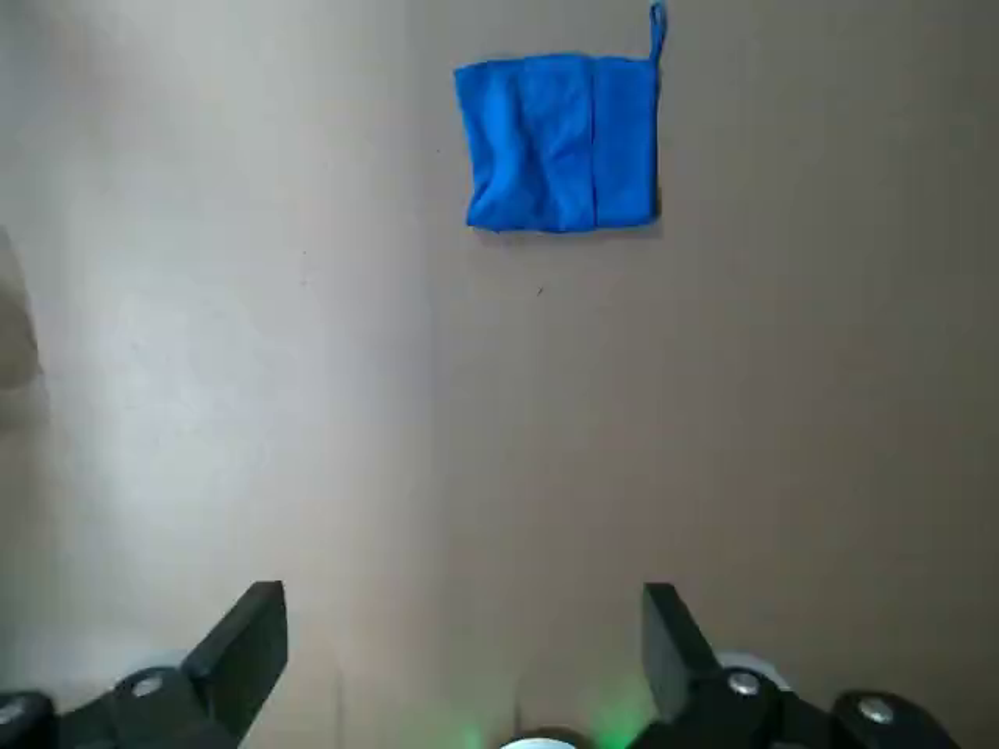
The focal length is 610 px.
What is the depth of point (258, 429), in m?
0.613
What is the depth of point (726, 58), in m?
0.521
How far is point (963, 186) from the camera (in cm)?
54.2
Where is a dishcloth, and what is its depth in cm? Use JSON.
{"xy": [559, 144], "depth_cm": 53.4}
